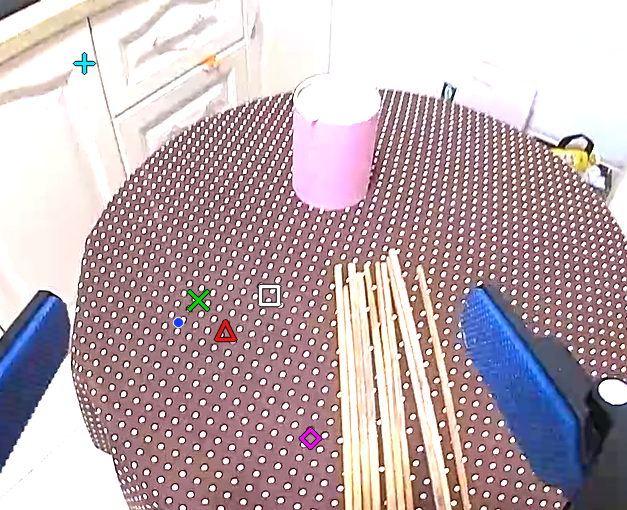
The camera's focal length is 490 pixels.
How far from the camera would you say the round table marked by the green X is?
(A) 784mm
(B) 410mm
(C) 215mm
B
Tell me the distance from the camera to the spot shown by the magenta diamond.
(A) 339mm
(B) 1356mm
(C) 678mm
A
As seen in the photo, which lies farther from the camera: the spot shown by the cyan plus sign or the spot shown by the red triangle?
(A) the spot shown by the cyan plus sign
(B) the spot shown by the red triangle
A
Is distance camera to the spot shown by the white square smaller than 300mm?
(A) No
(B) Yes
A
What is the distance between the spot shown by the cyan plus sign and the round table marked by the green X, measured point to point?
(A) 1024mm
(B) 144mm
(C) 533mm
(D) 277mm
C
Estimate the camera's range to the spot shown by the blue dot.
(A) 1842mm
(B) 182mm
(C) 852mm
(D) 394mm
D
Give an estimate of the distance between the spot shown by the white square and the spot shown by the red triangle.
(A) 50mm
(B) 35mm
A
